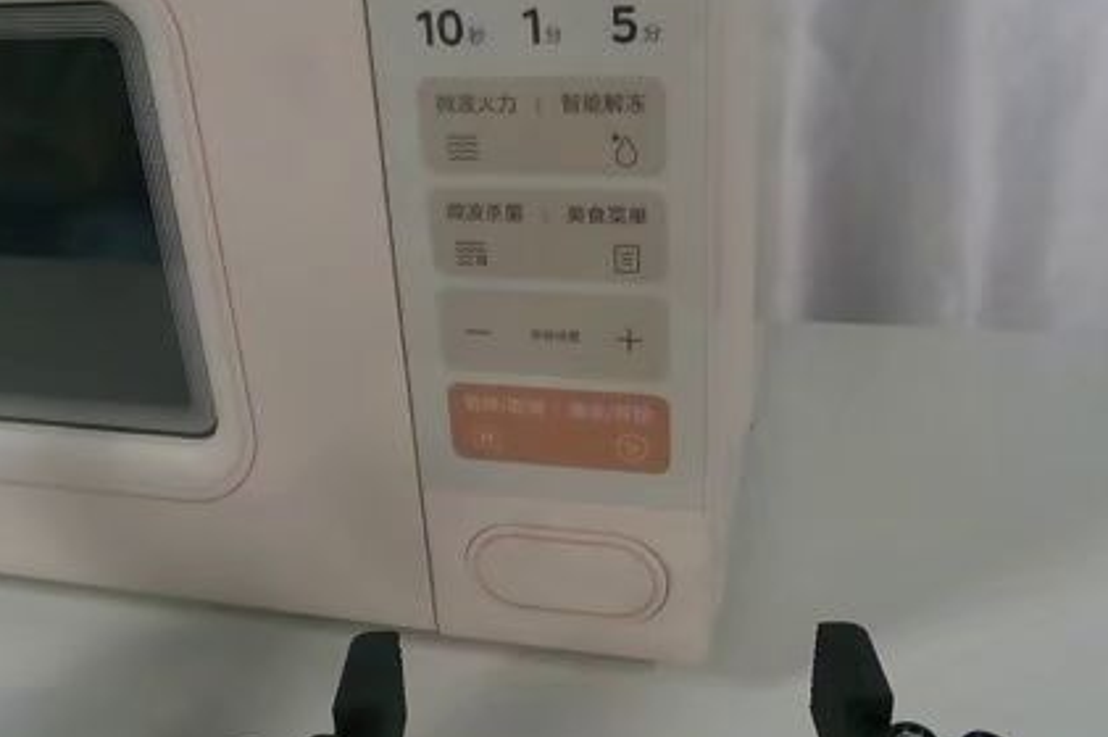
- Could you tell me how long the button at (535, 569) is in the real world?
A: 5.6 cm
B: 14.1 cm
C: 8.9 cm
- A
